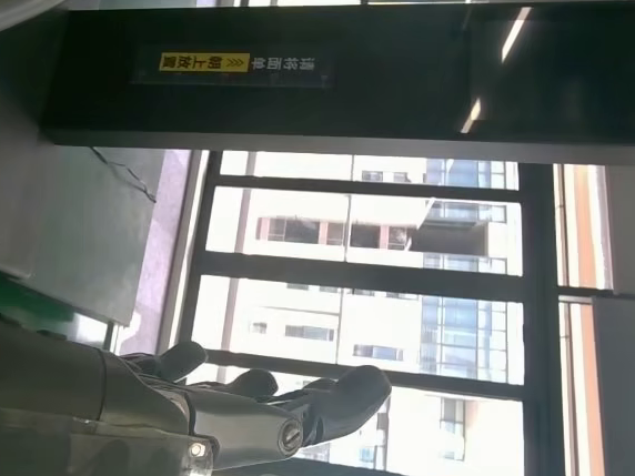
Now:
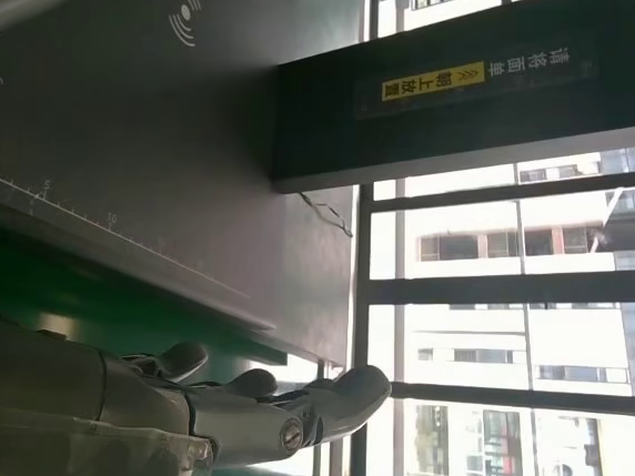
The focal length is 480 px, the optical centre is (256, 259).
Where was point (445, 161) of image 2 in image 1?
[204, 138]
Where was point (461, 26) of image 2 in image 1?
[234, 17]
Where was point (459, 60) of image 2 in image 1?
[229, 48]
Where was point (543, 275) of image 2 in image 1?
[362, 265]
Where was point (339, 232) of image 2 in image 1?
[140, 195]
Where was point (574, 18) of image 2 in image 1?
[324, 31]
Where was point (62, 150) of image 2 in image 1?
out of view
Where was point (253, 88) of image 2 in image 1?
[29, 31]
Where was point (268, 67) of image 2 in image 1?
[54, 13]
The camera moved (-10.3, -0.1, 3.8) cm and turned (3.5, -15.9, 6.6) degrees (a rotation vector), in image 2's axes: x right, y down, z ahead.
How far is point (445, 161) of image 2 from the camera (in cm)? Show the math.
Same point in image 1: (204, 138)
Lens distortion: small
Corrected for the turn = (204, 138) rotated by (-3.5, 15.9, -6.6) degrees = (326, 167)
Disparity in x = 326 - 445 = -119 px
Pixels from centre = 326 - 256 = 70 px
Depth = (focal length * move right - pixels from centre * move ahead) / disparity = (480 * (-10.3) - 70 * 3.8) / (-119) = (-4944 - 266) / (-119) = -5210 / (-119) = 43.8 cm
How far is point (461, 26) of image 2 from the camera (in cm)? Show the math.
Same point in image 1: (234, 17)
Lens distortion: small
Corrected for the turn = (234, 17) rotated by (-3.5, 15.9, -6.6) degrees = (341, 45)
Disparity in x = 341 - 461 = -120 px
Pixels from centre = 341 - 256 = 85 px
Depth = (focal length * move right - pixels from centre * move ahead) / disparity = (480 * (-10.3) - 85 * 3.8) / (-120) = (-4944 - 323) / (-120) = -5267 / (-120) = 43.9 cm
